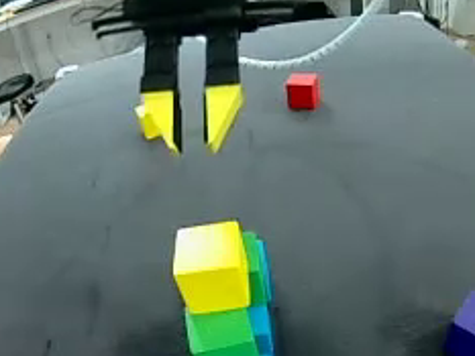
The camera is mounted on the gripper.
Prompt: What's the camera's distance to the top yellow cube at (208, 251)? Use mm. No need to be exact. Digits only.
Response: 196

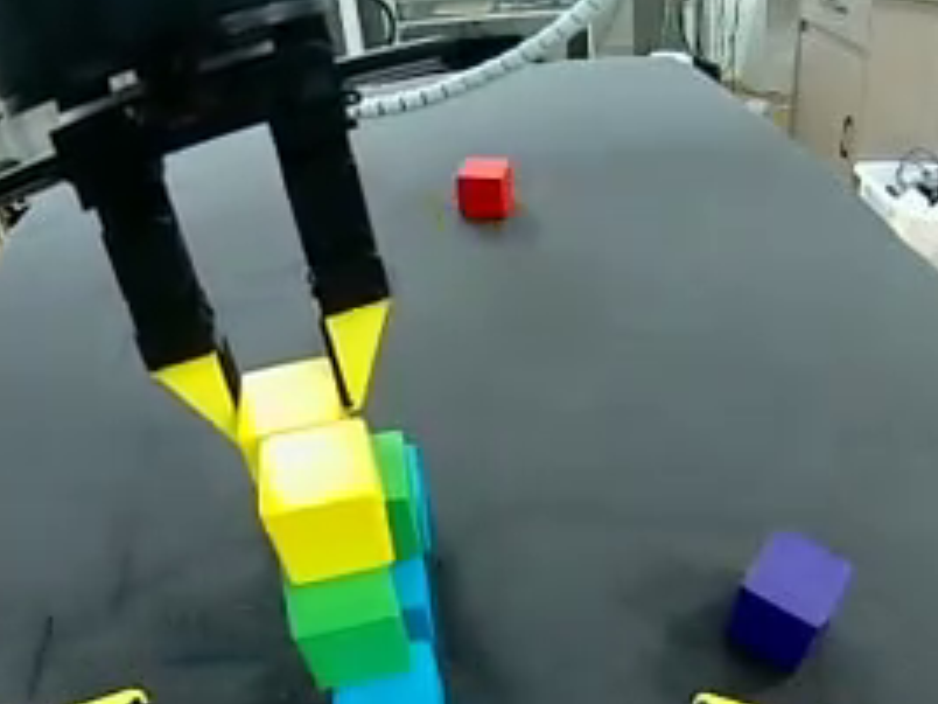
Prompt: What's the camera's distance to the green cube at (348, 621)? Use mm. No need to be exact. Digits only.
Response: 194

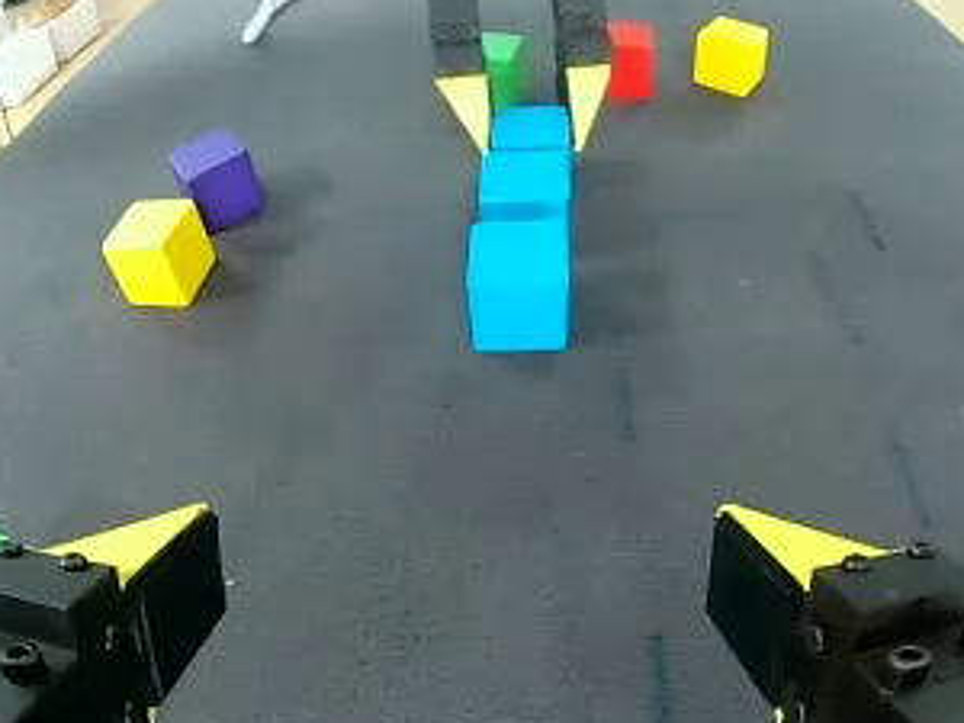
Prompt: What's the camera's distance to the red cube at (631, 36)? Use mm. No need to be exact. Digits only.
Response: 323

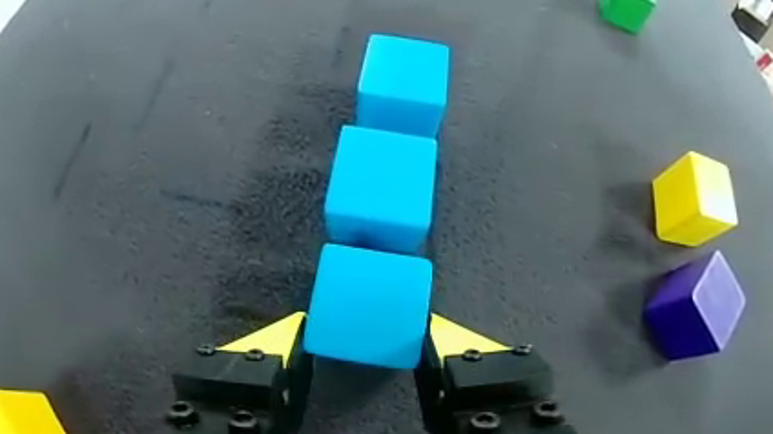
Prompt: What's the camera's distance to the blue cube at (371, 296)? Use mm. No need to be exact. Digits only.
Response: 91

